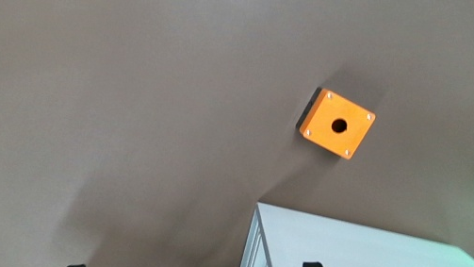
the orange box_width	3 inches
the orange box observed depth	20 inches
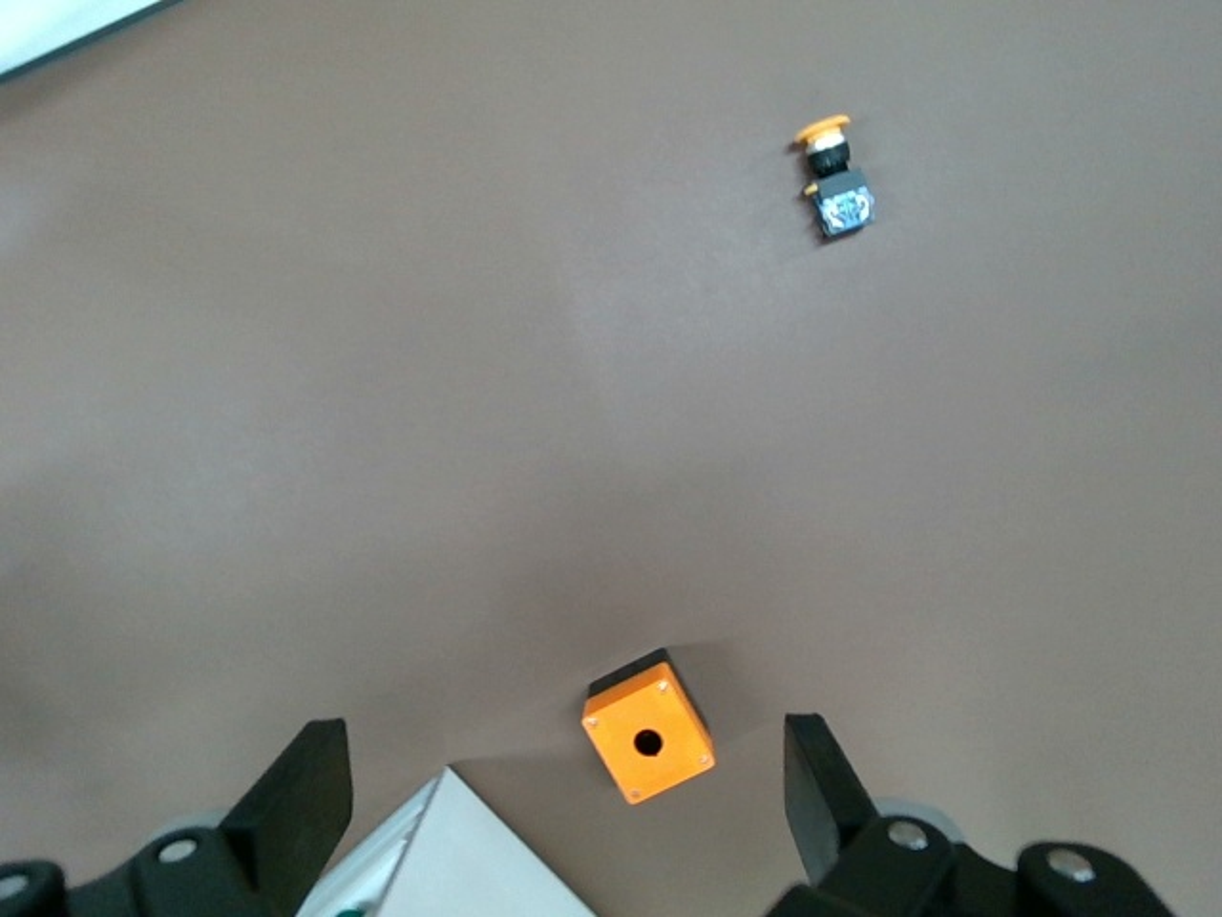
the orange box observed depth	22 inches
